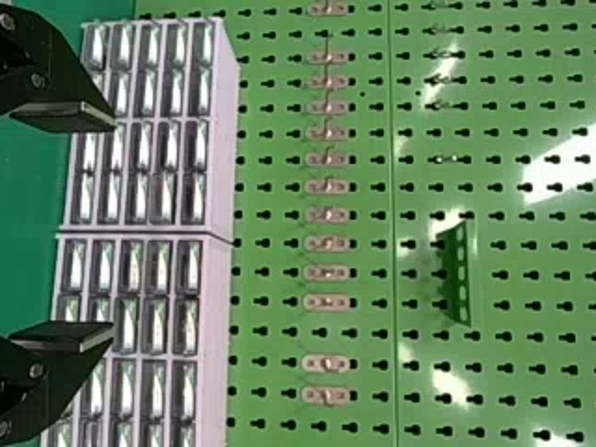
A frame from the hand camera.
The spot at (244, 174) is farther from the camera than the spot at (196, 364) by 199mm.
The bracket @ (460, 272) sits 634mm from the camera.
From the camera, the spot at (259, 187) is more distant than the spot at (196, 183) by 163mm.
